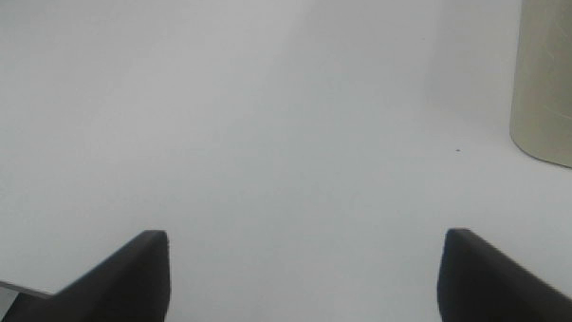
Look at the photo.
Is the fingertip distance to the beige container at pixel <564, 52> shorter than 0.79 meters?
yes
